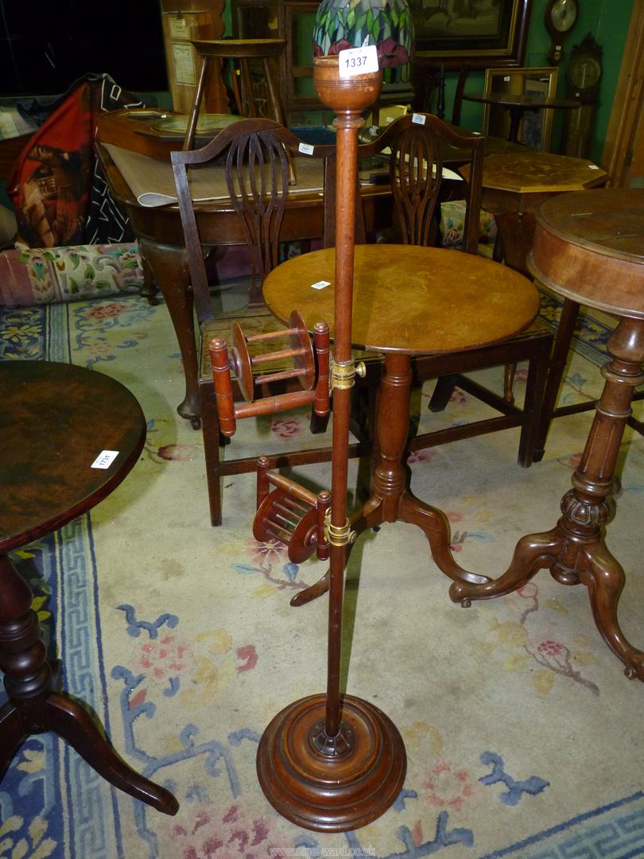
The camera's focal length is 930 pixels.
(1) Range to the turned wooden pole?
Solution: It's about 133 centimetres away.
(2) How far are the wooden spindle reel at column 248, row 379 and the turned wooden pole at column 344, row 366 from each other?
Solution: My estimate is 14 centimetres.
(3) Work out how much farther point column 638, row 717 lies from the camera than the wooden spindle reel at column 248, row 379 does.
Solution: 54 centimetres more distance.
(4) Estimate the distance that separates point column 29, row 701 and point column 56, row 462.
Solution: They're about 50 centimetres apart.
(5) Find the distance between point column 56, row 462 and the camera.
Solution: Roughly 147 centimetres from the viewpoint.
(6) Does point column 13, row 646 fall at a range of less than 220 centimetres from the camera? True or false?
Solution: True
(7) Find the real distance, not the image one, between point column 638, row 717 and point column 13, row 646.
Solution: Around 121 centimetres.
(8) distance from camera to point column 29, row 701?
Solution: The depth is 168 centimetres.
